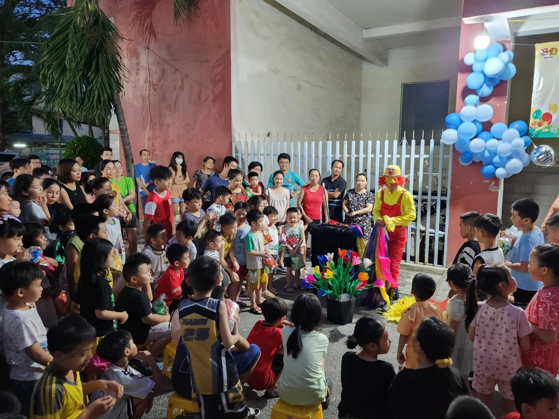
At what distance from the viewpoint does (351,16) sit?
990 centimetres

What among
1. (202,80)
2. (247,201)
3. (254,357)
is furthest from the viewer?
(202,80)

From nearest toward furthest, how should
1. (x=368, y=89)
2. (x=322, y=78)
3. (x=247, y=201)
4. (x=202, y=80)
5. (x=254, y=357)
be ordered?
1. (x=254, y=357)
2. (x=247, y=201)
3. (x=202, y=80)
4. (x=322, y=78)
5. (x=368, y=89)

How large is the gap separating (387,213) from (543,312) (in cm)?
258

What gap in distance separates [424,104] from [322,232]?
8.30 metres

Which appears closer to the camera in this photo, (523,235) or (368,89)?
(523,235)

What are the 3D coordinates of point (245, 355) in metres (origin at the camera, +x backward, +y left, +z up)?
(-2.68, 0.23, -0.97)

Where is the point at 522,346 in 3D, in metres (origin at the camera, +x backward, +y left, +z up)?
(-2.27, -1.41, -0.79)

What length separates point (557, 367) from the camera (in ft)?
7.83

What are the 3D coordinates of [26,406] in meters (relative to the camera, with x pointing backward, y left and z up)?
(-2.43, 1.49, -1.16)

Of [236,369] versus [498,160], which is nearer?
[236,369]

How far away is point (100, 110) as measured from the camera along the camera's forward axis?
300 inches

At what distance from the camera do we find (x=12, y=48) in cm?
1743

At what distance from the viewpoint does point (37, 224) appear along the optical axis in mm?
3481

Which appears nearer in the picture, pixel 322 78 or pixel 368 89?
pixel 322 78

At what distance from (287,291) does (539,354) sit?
3141mm

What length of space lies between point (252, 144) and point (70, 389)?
6148 millimetres

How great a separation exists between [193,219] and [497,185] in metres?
4.19

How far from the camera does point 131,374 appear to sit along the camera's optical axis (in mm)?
2402

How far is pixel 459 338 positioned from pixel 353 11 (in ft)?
29.1

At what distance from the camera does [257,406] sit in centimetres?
284

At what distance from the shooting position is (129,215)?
549cm

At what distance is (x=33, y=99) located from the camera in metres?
15.5
